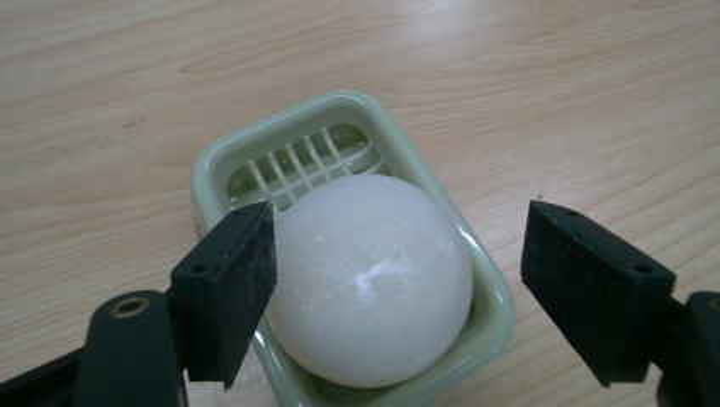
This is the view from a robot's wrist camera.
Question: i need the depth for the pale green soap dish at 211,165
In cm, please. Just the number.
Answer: 14.3

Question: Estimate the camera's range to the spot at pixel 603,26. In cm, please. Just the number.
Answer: 21.9

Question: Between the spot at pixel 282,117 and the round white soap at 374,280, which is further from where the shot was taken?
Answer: spot at pixel 282,117

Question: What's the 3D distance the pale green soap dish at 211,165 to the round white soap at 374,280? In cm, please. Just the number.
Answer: 8.2

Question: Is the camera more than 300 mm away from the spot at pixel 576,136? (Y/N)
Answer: N.

